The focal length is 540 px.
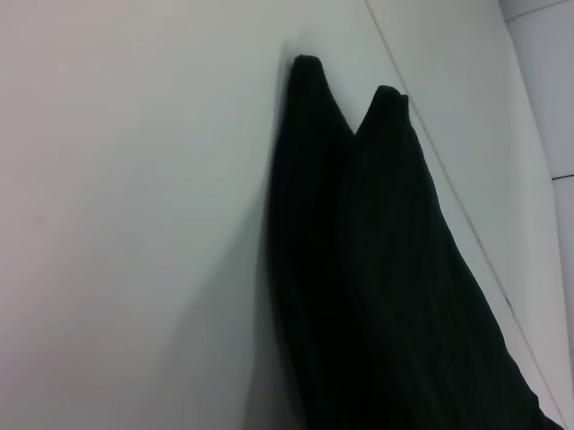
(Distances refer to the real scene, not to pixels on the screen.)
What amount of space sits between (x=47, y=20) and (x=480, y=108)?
1.807 ft

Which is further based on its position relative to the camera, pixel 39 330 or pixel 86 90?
pixel 86 90

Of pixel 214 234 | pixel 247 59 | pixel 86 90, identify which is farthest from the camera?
pixel 247 59

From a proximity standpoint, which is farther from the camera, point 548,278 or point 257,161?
point 548,278

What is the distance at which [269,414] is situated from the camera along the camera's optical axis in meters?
0.185

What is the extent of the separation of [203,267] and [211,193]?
2.5cm

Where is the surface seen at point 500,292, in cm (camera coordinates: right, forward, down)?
(21.5, 54.1, 7.3)

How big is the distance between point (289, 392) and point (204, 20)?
13.5cm

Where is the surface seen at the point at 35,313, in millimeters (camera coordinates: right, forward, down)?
(-53, 118, 20)

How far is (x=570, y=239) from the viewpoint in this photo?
3.481ft

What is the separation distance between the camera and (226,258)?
17.9 cm

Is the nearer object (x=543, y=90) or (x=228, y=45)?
(x=228, y=45)

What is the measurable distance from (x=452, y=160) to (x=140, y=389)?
0.381m

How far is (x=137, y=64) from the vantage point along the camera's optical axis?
158 millimetres

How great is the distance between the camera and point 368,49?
33.1 cm

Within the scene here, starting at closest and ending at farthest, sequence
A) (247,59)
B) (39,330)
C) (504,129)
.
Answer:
(39,330), (247,59), (504,129)

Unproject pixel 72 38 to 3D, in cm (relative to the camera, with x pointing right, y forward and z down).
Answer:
(-5.3, 13.9, -4.6)

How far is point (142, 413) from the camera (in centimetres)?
13.9

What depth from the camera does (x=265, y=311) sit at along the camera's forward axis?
19.4 centimetres

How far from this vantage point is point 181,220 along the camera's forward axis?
0.163m

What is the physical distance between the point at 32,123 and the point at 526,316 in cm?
64.0

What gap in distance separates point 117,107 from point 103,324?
0.058 m

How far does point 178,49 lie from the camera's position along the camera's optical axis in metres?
0.176
